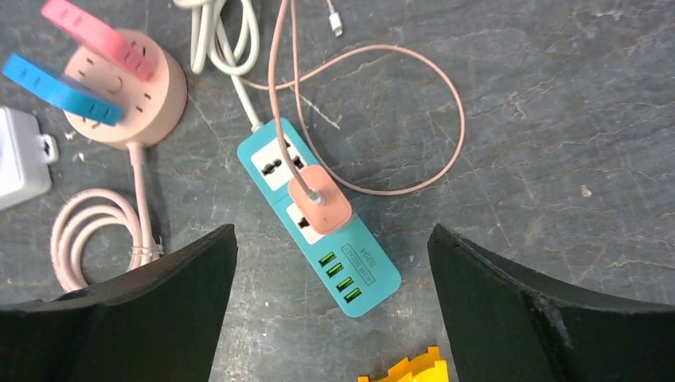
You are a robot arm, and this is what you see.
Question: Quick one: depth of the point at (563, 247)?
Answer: 26.2 centimetres

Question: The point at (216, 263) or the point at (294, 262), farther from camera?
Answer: The point at (294, 262)

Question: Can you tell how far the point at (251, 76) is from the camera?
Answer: 30.8 centimetres

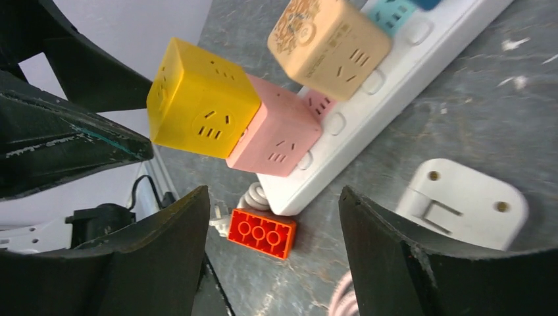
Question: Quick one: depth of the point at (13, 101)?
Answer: 13.6 centimetres

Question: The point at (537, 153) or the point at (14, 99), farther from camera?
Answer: The point at (537, 153)

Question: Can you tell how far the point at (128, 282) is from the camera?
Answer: 6.5 centimetres

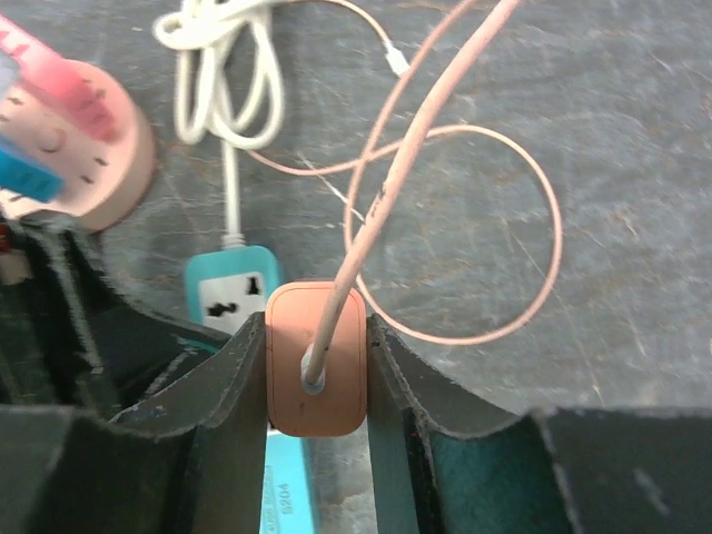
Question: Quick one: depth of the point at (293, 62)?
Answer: 30.3 centimetres

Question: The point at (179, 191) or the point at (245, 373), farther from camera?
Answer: The point at (179, 191)

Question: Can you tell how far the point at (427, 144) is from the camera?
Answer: 29.6 centimetres

